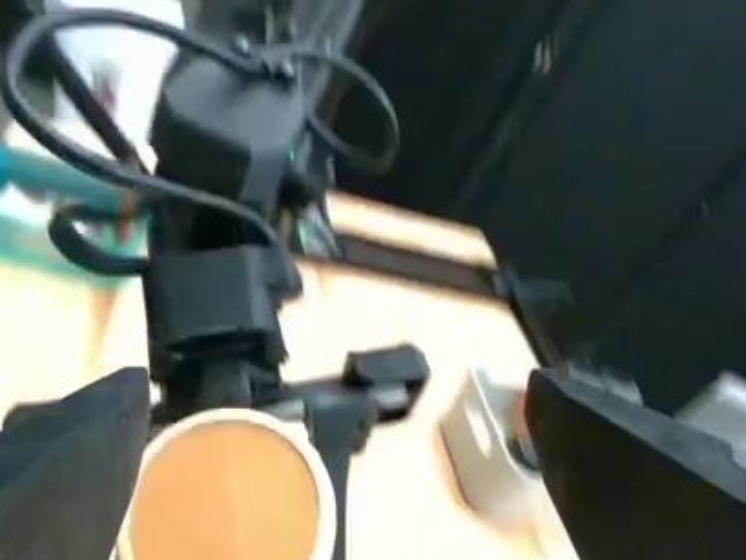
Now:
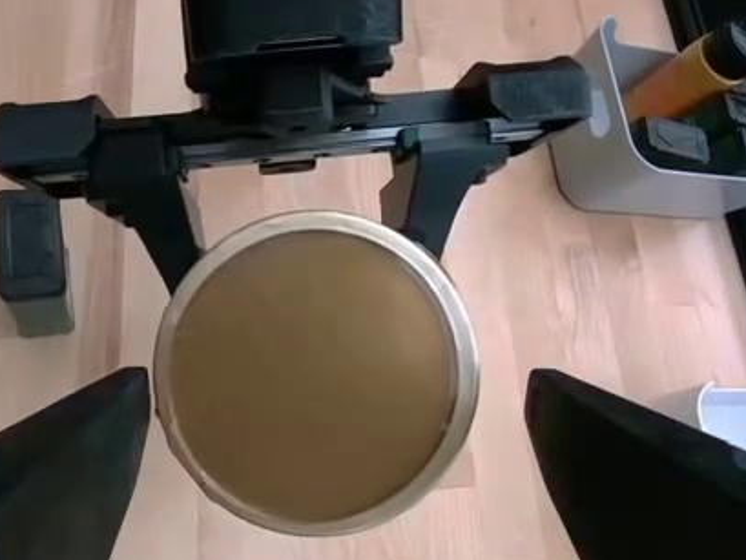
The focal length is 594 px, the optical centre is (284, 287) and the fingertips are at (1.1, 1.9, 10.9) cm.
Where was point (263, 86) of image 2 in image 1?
[202, 376]
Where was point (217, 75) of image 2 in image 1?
[170, 365]
